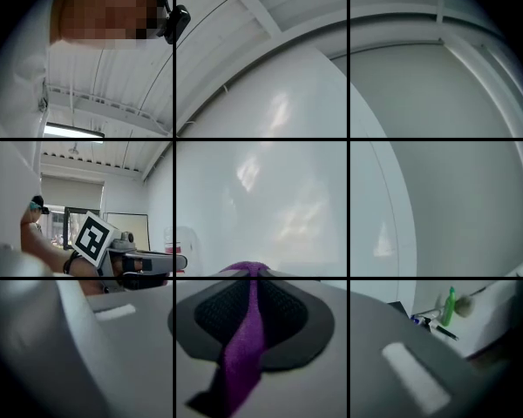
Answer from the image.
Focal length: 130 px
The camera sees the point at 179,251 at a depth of 112.0 centimeters.
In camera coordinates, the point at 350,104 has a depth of 55.3 centimeters.
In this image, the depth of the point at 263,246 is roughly 81.6 centimeters.
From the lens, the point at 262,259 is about 81.3 centimeters away.
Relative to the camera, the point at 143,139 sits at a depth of 178.9 centimeters.
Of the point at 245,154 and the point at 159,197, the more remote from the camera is the point at 159,197.
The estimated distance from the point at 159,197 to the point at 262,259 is 242.7 centimeters.
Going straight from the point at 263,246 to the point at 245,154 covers 68.4 centimeters.
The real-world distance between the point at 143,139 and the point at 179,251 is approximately 230.8 centimeters.
